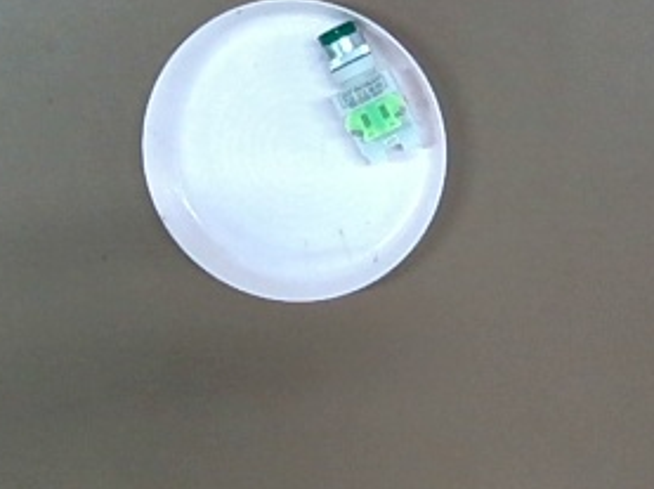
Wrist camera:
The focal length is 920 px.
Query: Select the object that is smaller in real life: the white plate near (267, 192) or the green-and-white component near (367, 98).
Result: green-and-white component
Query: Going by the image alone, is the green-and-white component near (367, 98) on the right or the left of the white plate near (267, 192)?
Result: right
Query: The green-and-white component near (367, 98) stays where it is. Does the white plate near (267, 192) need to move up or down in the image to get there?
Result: up
